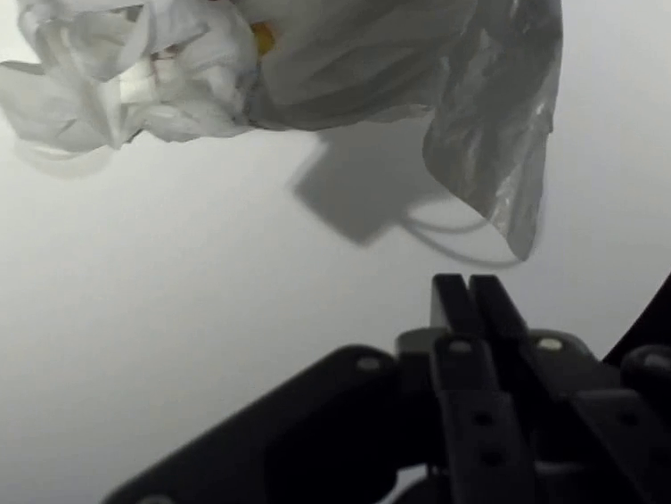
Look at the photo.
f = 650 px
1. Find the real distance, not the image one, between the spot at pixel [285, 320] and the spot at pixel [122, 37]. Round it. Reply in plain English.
The segment joining the spot at pixel [285, 320] and the spot at pixel [122, 37] has a length of 0.32 meters.
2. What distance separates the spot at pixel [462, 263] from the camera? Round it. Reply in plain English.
In camera coordinates, the spot at pixel [462, 263] has a depth of 0.69 meters.
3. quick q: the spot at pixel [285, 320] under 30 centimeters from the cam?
no
